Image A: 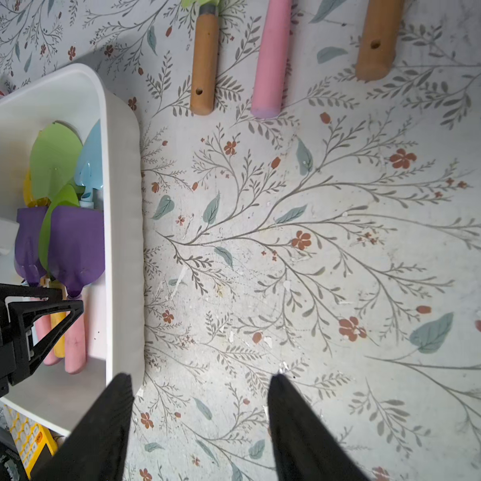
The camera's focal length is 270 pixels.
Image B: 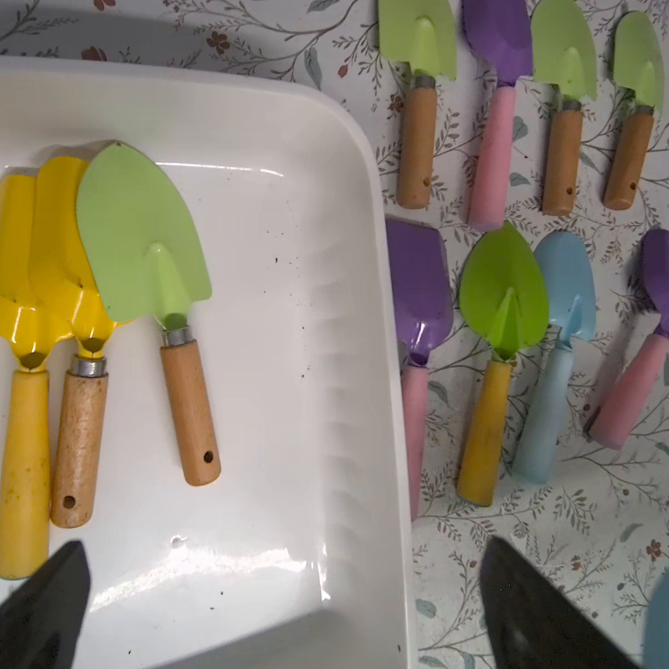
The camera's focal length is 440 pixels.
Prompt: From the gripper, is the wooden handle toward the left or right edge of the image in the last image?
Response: left

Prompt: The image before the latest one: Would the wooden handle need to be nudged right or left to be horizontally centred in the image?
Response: left

